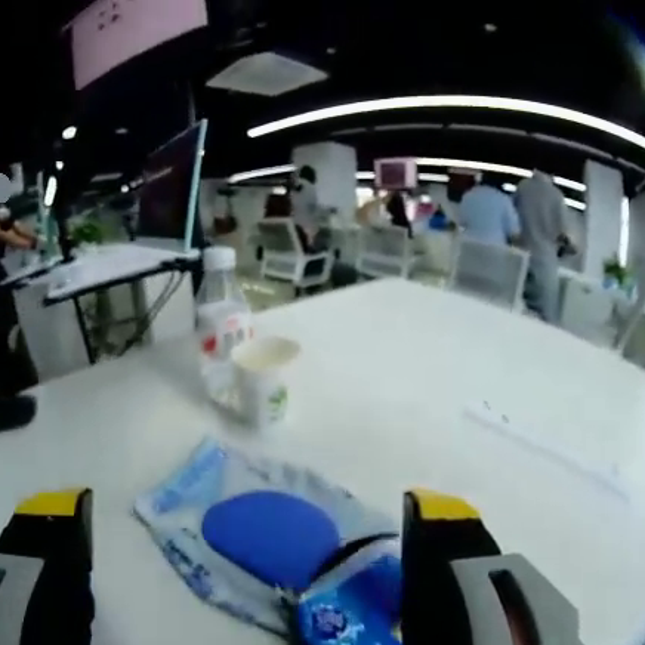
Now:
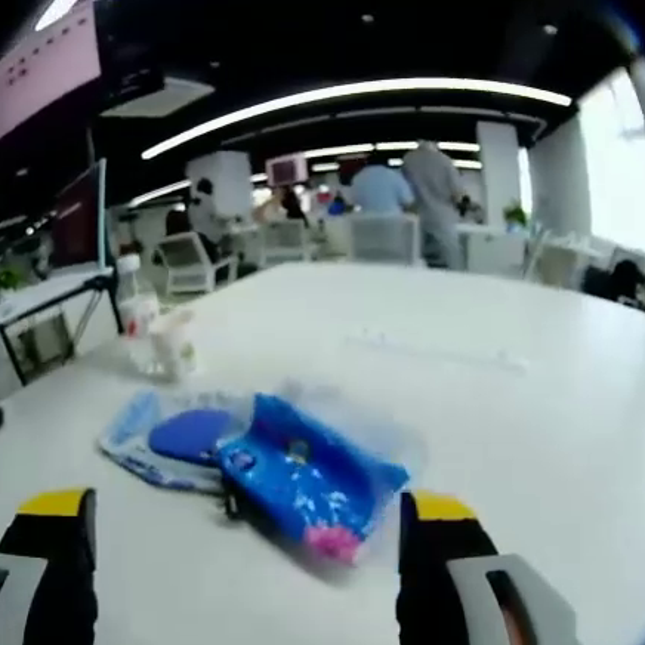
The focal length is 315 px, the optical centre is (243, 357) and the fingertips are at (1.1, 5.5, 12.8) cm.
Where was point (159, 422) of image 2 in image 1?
[221, 498]
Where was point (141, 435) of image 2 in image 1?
[194, 511]
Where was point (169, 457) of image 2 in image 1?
[227, 559]
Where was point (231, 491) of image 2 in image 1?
out of view
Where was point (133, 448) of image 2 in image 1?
[180, 530]
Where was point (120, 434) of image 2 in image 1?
[167, 498]
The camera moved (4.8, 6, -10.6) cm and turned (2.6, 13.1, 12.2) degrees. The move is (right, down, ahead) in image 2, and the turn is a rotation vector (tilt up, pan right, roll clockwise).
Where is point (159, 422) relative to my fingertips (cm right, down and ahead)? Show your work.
Same point in image 1: (221, 498)
Lens distortion: small
With the camera's turn undone = (221, 498) rotated by (-2.6, -13.1, -12.2) degrees = (180, 530)
Shift in y = 530 - 422 = 108 px
Pixels from centre = 530 - 357 = 173 px
Depth = (focal length * move down - pixels from centre * move ahead) / shift = (315 * 6 - 173 * (-10.6)) / 108 = (1890 - (-1833.8)) / 108 = 3723.8 / 108 = 34.5 cm
Right of the camera ≈ -9.6 cm
Down from the camera ≈ 7.4 cm
Offset = (right, down, depth) - fingertips = (-9.6, 7.4, 34.5) - (1.1, 5.5, 12.8) = (-10.7, 1.9, 21.7) cm
Between the fingers? no
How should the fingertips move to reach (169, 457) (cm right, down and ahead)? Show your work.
Same point in image 1: (227, 559)
Lens distortion: too large to triangulate
Depth ≈ 28.6 cm
Right of the camera ≈ -7.1 cm
Down from the camera ≈ 9.6 cm
Offset = (right, down, depth) - fingertips = (-7.1, 9.6, 28.6) - (1.1, 5.5, 12.8) = (-8.2, 4.1, 15.8) cm
Between the fingers? no
